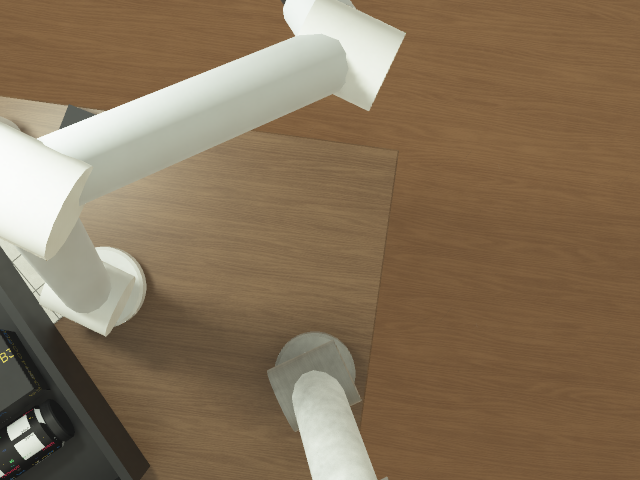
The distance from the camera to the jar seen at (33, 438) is 1.49m.
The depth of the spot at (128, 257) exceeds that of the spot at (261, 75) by 0.51m.
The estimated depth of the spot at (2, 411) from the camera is 1.48m.
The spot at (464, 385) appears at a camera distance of 2.51m.
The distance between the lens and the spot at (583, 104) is 2.51m.
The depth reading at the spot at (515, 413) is 2.51m.
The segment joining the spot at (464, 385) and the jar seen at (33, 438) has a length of 1.21m.
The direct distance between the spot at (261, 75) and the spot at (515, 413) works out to 1.64m.
